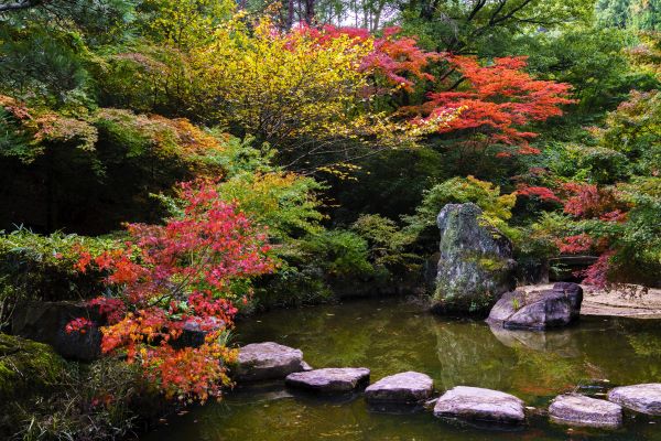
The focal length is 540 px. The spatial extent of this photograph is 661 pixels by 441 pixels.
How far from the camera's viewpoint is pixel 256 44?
951cm

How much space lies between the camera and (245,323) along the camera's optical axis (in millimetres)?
8836

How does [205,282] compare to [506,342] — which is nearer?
[205,282]

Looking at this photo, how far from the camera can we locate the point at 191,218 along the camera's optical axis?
478 centimetres

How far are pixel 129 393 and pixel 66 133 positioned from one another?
381 centimetres

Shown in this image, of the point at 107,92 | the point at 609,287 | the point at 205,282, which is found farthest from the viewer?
the point at 107,92

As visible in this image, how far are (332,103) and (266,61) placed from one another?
1855 mm

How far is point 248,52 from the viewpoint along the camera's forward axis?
945 centimetres

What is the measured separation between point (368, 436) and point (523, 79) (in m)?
8.78

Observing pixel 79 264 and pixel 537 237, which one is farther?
pixel 537 237

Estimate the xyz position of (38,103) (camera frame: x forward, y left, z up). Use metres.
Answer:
(6.22, 3.36, 1.35)

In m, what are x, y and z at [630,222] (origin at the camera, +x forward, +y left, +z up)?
(6.55, -3.63, -0.02)

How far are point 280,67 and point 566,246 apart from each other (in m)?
5.39

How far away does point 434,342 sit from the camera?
768 centimetres

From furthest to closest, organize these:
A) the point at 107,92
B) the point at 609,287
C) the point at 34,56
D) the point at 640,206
the point at 107,92 > the point at 609,287 > the point at 640,206 > the point at 34,56

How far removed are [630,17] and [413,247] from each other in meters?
15.6

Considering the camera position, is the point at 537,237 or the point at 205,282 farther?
the point at 537,237

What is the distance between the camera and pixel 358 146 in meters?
11.5

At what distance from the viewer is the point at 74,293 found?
4578 millimetres

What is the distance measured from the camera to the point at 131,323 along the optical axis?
4.02 m

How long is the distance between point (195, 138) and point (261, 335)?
312 centimetres

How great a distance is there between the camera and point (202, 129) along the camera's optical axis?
9.60 m

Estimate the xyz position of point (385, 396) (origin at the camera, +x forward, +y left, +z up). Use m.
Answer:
(5.24, -0.53, -1.70)
